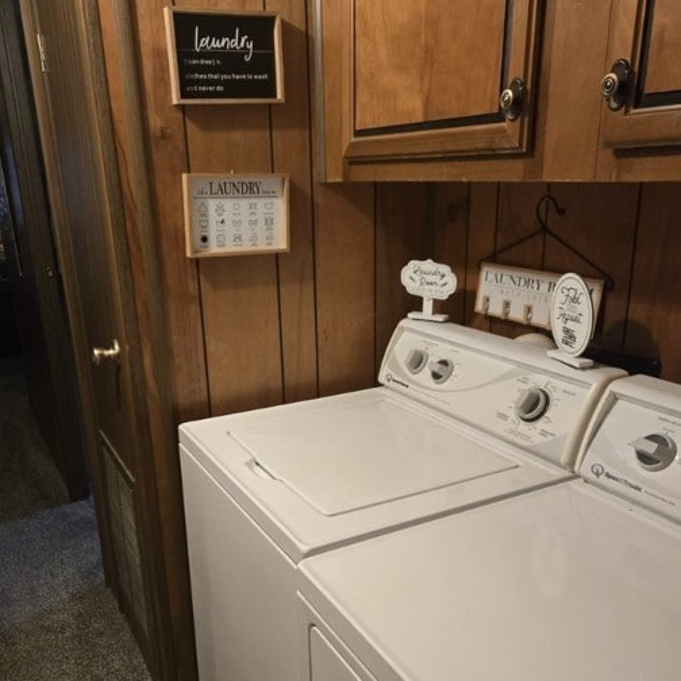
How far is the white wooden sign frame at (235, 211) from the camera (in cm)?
147.0
